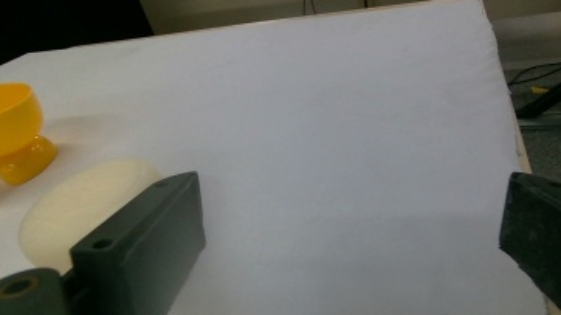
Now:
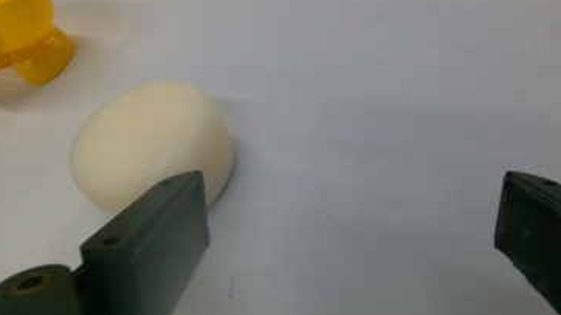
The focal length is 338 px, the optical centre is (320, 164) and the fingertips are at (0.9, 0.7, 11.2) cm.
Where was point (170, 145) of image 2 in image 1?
[112, 203]
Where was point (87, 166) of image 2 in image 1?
[34, 229]
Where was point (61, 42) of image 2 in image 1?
[45, 149]
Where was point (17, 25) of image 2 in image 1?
[6, 134]
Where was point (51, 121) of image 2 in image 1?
[20, 213]
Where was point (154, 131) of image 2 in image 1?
[101, 194]
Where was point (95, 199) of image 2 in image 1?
[37, 257]
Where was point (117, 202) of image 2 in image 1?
[57, 255]
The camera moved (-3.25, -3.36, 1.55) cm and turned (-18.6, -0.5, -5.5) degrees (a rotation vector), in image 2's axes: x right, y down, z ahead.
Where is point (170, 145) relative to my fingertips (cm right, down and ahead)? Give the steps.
In image 1: (112, 203)
Lens distortion: small
Corrected for the turn = (112, 203) rotated by (18.6, 0.5, 5.5) degrees = (113, 72)
Disparity in y = 72 − 145 = -73 px
Pixels from centre = 72 − 164 = -92 px
Depth = (focal length × move down − pixels from centre × move ahead) / disparity = (338 × (-3.36) − (-92) × 1.55) / (-73) = (-1135.68 − (-142.6)) / (-73) = -993.08 / (-73) = 13.6 cm
Right of the camera = (x − centre x) × depth / focal length = (170 − 320) × 13.6 / 338 = -6.0 cm
Down from the camera = (y − centre y) × depth / focal length = (145 − 164) × 13.6 / 338 = -0.8 cm
Offset = (right, down, depth) − fingertips = (-6.0, -0.8, 13.6) − (0.9, 0.7, 11.2) = (-6.9, -1.5, 2.4) cm
Between the fingers? no
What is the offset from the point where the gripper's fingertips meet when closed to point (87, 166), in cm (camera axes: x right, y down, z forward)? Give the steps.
In image 1: (34, 229)
Lens distortion: small
Corrected for the turn = (34, 229) rotated by (18.6, 0.5, 5.5) degrees = (38, 91)
Disparity in y = 91 − 166 = -75 px
Pixels from centre = 91 − 164 = -73 px
Depth = (focal length × move down − pixels from centre × move ahead) / disparity = (338 × (-3.36) − (-73) × 1.55) / (-75) = (-1135.68 − (-113.15)) / (-75) = -1022.53 / (-75) = 13.6 cm
Right of the camera = (x − centre x) × depth / focal length = (87 − 320) × 13.6 / 338 = -9.4 cm
Down from the camera = (y − centre y) × depth / focal length = (166 − 164) × 13.6 / 338 = 0.1 cm
Offset = (right, down, depth) − fingertips = (-9.4, 0.1, 13.6) − (0.9, 0.7, 11.2) = (-10.3, -0.6, 2.4) cm
Between the fingers? no
